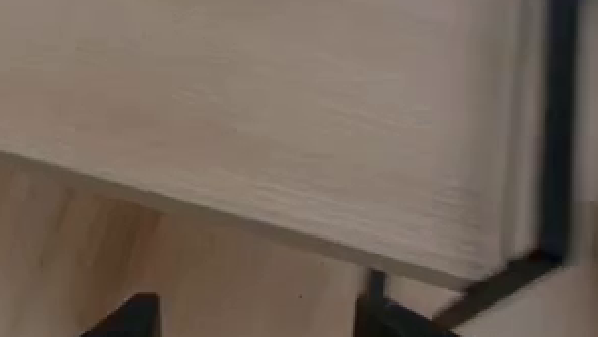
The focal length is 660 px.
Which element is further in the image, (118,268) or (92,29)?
(118,268)

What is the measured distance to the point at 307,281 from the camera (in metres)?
0.348

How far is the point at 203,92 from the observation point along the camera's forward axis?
21.4cm

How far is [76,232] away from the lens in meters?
0.332

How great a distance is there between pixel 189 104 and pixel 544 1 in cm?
11.6

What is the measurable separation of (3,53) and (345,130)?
114 millimetres

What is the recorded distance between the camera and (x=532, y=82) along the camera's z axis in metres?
0.237

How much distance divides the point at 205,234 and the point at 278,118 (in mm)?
148

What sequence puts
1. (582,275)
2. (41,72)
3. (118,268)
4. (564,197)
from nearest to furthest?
(564,197) → (41,72) → (118,268) → (582,275)

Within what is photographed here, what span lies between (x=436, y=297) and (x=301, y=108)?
0.179 m

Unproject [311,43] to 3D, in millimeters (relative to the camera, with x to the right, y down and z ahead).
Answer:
(3, -42, 231)

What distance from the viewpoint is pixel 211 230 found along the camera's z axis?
349 millimetres

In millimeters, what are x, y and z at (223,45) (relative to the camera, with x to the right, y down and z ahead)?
(-26, -41, 224)

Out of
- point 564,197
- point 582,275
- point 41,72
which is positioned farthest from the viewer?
point 582,275

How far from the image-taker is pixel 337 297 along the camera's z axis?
347mm

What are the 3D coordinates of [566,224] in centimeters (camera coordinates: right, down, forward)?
(6.8, 1.5, 17.8)

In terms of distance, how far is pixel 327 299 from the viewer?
0.345 m

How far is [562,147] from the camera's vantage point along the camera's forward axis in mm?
189

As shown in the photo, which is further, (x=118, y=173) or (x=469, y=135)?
(x=469, y=135)

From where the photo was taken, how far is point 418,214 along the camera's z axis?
209 millimetres

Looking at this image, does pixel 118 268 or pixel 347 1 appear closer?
pixel 347 1

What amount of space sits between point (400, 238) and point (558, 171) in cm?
4.7

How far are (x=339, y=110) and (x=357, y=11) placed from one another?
0.043 m
